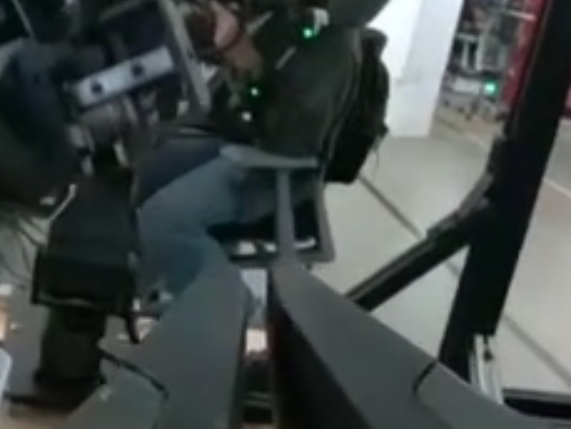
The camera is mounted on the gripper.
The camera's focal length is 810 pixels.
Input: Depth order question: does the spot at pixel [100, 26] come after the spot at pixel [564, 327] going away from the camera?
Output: no
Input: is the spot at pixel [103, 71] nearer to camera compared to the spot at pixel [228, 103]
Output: yes
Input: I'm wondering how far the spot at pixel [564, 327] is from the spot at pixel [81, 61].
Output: 3.32 meters
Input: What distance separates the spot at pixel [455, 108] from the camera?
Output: 5.75 meters
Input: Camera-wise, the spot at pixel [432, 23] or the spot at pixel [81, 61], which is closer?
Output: the spot at pixel [81, 61]
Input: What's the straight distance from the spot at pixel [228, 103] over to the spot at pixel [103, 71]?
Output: 1.57 meters
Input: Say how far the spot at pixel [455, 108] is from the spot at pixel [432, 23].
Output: 0.79 meters
